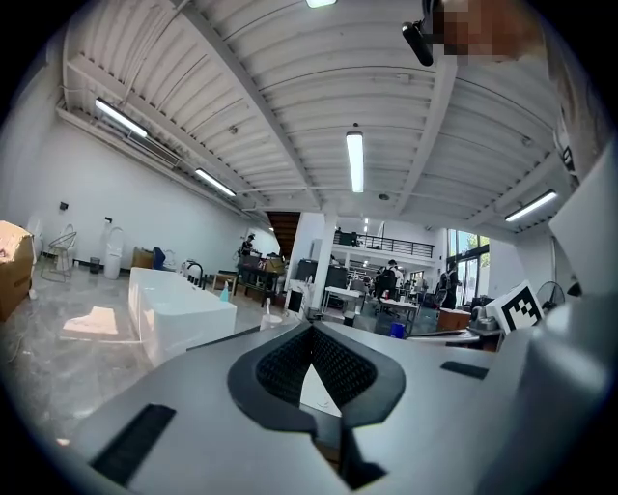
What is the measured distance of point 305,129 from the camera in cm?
170.6

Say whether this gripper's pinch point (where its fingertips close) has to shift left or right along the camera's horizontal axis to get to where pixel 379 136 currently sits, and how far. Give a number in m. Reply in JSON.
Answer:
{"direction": "right", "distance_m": 0.934}

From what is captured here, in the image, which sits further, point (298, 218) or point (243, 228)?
point (243, 228)

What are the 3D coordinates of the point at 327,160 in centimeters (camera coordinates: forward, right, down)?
(227.2, 33.5, -149.4)

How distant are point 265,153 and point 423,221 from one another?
3.679 metres

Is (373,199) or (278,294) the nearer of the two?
(373,199)

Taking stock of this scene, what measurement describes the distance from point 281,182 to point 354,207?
1.879 meters

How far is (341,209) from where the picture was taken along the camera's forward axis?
354.5cm

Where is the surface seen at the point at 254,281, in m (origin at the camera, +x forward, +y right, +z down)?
(3.875, -1.498, 0.941)

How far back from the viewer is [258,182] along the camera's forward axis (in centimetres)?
339.3

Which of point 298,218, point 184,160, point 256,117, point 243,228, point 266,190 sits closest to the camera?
point 256,117

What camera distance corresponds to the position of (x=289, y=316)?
2947 millimetres

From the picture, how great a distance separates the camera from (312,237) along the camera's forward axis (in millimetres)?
4864

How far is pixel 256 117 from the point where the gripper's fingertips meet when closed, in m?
2.498

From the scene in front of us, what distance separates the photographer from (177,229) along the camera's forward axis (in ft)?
10.470

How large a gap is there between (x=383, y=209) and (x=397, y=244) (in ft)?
8.486

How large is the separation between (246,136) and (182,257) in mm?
3630

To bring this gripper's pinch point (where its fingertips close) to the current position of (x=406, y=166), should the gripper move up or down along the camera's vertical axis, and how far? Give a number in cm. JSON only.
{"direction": "up", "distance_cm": 133.9}

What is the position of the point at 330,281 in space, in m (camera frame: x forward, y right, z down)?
(3.546, 0.558, 0.839)

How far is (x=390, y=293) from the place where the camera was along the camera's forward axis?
9.842 ft

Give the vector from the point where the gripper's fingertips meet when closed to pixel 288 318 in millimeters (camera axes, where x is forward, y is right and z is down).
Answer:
(2753, -426, 1422)

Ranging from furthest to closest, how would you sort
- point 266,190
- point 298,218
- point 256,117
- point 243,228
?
point 243,228, point 298,218, point 266,190, point 256,117

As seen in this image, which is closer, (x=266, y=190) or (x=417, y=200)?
(x=417, y=200)

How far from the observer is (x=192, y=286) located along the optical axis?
1.509 m

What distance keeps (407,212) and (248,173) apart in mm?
3820

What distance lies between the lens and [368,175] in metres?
2.365

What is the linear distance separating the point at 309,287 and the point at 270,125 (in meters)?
2.898
